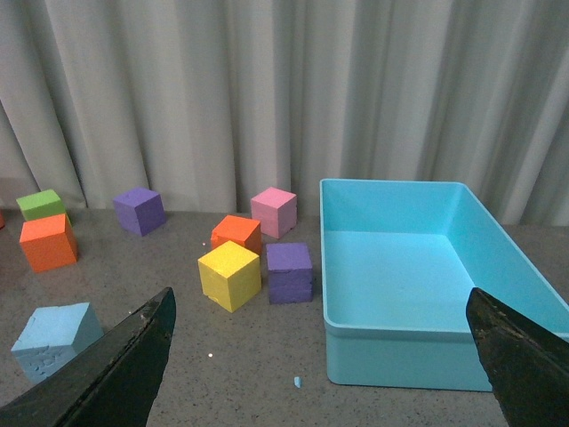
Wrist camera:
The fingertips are 27.4 centimeters off the table.
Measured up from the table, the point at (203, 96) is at 22.9 centimeters.
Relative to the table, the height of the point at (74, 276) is 0.0 centimeters.
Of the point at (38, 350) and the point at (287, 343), the point at (287, 343) is lower.
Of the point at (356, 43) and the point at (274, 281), the point at (274, 281) is lower.
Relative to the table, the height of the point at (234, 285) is 4.5 centimeters.
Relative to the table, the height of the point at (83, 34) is 32.5 centimeters.
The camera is 34.2 centimeters above the table.
